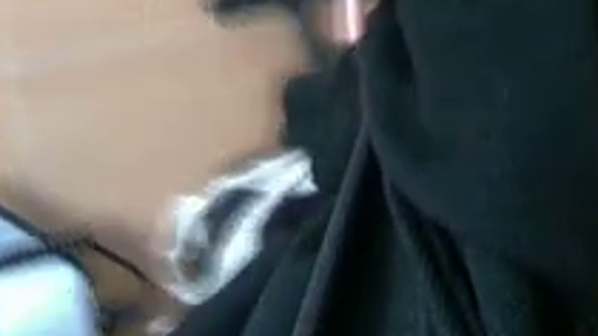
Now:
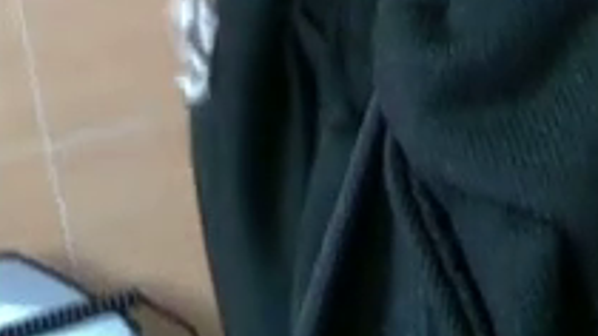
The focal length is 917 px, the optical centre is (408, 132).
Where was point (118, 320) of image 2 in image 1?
[64, 263]
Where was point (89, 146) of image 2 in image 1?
[46, 69]
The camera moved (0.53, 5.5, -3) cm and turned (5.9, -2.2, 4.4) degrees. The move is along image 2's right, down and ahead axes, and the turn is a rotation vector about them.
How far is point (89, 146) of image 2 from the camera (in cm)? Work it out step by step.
Same point in image 1: (46, 69)
Lens distortion: small
Without the rotation = (46, 69) rotated by (-5.9, 2.2, -4.4) degrees = (86, 190)
Disparity in y = 190 - 146 = 44 px
Pixels from centre = 190 - 132 = 58 px
Depth = (focal length · move down - pixels from centre · move ahead) / disparity = (917 · 5.5 - 58 · (-3)) / 44 = (5043.5 - (-174)) / 44 = 5217.5 / 44 = 118.6 cm
